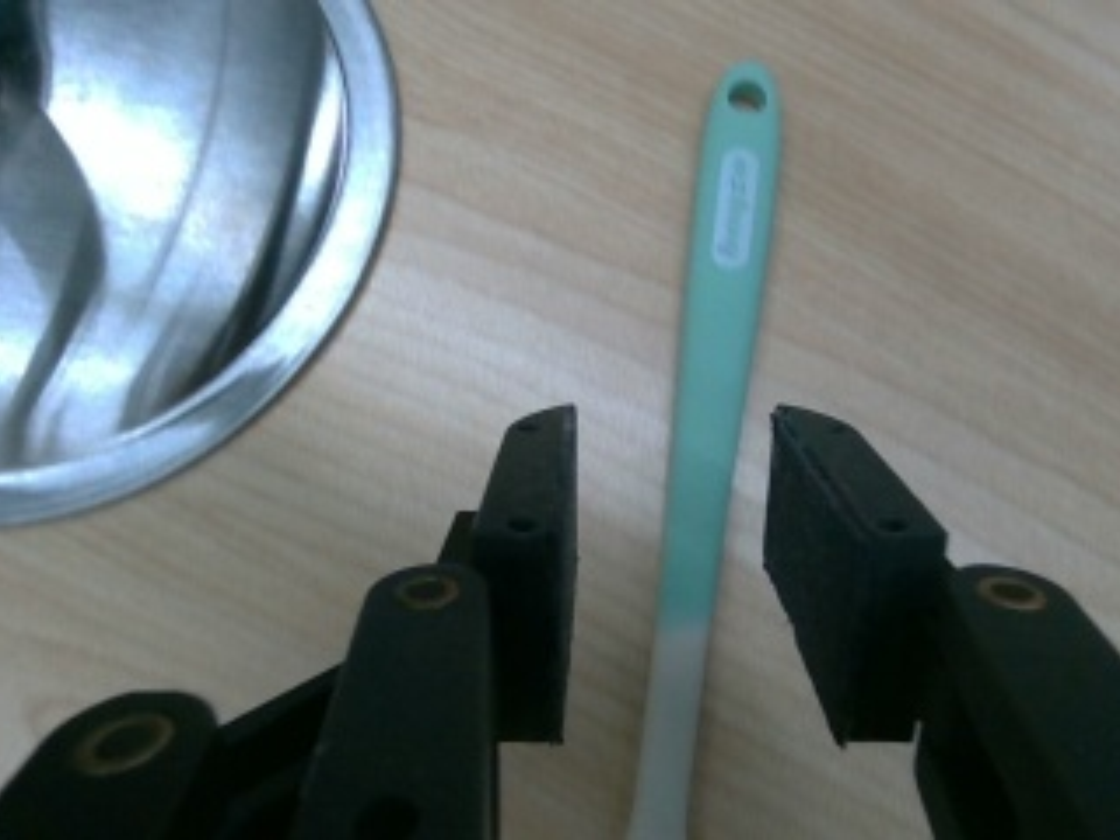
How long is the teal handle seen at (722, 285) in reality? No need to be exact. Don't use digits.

Eleven centimetres

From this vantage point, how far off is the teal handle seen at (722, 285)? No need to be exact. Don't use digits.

Fourteen centimetres

